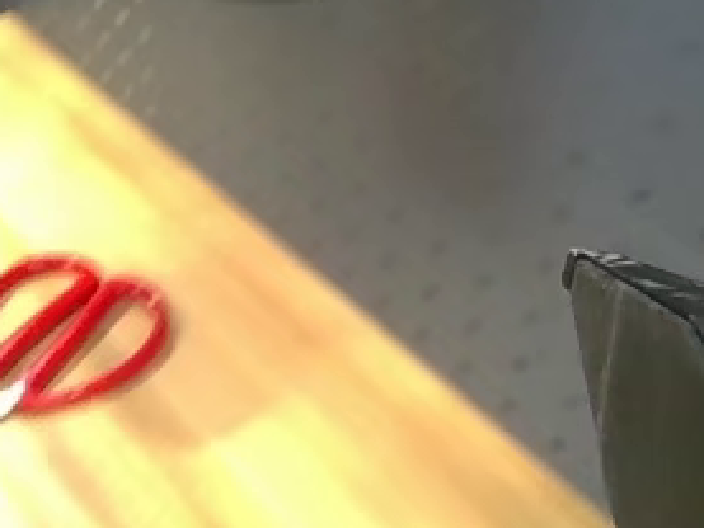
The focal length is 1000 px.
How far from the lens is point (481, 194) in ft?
1.224

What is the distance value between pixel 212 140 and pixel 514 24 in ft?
0.701

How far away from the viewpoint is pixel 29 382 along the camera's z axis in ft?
1.352

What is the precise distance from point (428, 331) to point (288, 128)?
0.360 ft

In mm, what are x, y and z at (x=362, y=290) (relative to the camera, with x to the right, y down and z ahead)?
(4, 11, 453)

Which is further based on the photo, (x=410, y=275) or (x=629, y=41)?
(x=410, y=275)

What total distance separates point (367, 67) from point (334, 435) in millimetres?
147

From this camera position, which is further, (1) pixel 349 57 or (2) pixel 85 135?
(2) pixel 85 135

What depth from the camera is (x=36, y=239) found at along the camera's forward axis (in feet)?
1.607

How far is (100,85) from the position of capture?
58.0 cm

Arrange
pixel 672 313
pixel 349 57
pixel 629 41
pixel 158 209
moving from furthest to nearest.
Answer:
1. pixel 158 209
2. pixel 349 57
3. pixel 629 41
4. pixel 672 313

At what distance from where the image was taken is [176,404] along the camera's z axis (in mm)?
415

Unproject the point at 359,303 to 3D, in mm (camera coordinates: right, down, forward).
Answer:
(3, 17, 458)

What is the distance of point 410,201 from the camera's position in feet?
1.332

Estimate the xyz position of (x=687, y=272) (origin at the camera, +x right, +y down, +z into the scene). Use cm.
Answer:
(9.9, 0.2, 31.8)

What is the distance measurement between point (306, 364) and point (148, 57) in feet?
0.643

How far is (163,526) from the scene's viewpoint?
36.9 centimetres

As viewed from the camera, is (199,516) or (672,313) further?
(199,516)

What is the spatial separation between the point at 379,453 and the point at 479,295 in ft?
0.240

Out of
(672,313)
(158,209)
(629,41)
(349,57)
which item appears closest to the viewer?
(672,313)

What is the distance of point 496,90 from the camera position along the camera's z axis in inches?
13.71

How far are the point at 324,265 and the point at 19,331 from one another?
0.142m

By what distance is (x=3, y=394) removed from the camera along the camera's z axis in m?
0.409
